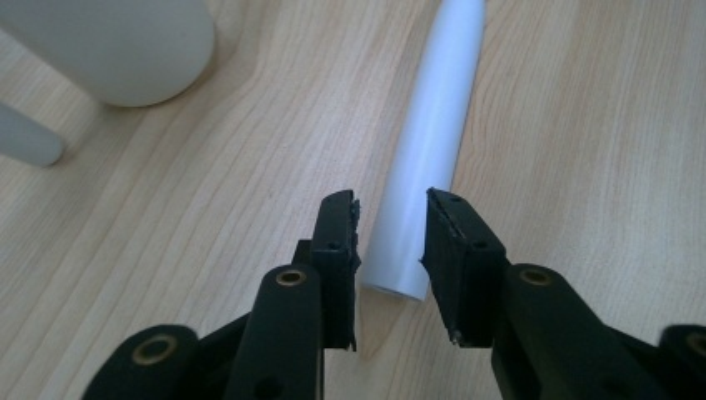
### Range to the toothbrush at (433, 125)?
14.5 cm

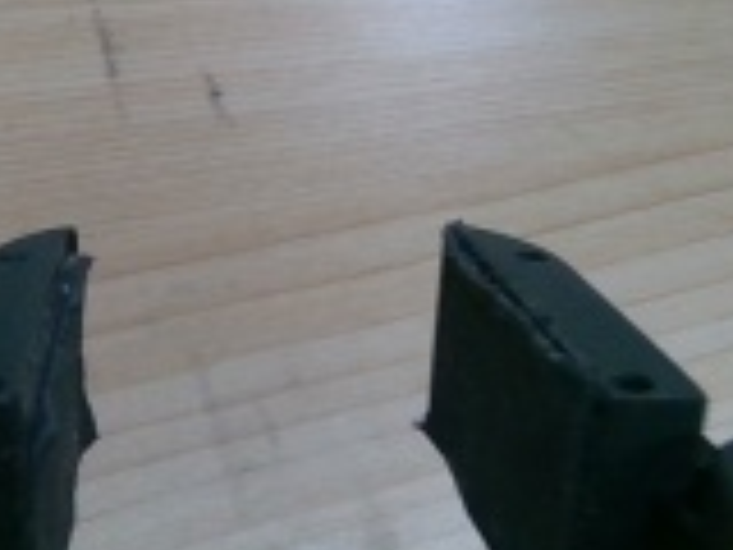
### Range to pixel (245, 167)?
20.6 cm

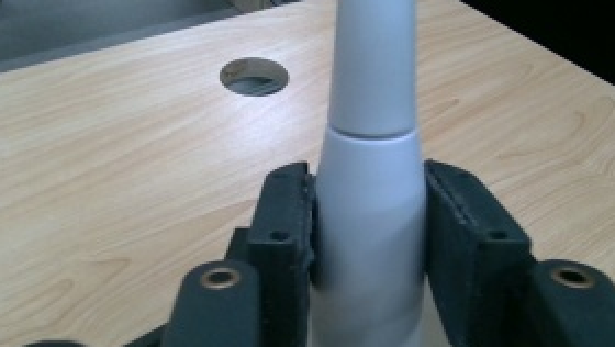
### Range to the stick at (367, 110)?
8.6 cm

